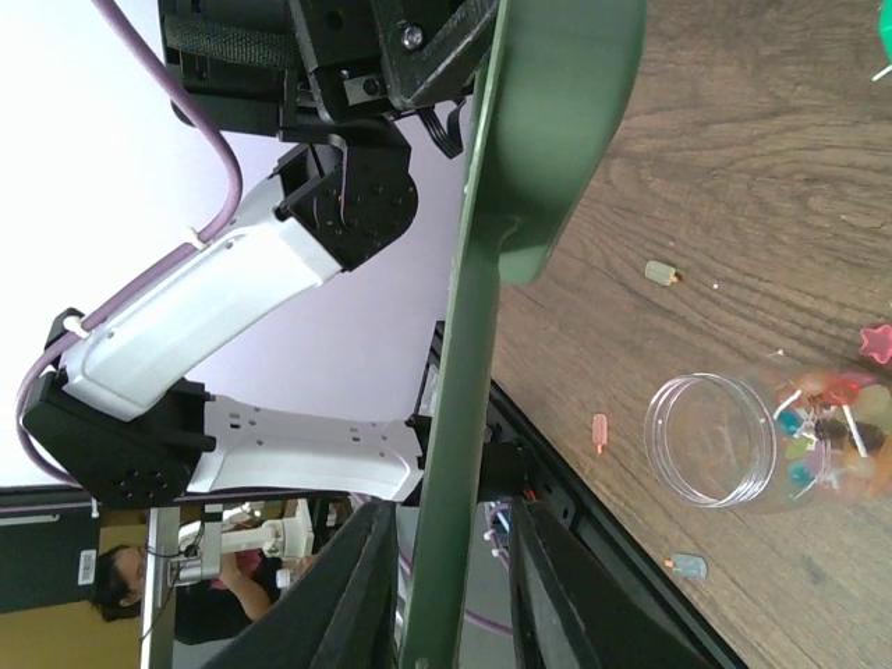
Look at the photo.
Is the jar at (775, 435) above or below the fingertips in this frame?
above
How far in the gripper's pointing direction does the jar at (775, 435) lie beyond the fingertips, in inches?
4.8 in
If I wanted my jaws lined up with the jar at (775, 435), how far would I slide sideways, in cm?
right by 13.9 cm
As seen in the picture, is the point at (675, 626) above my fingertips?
no
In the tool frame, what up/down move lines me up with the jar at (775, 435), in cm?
down by 6.6 cm
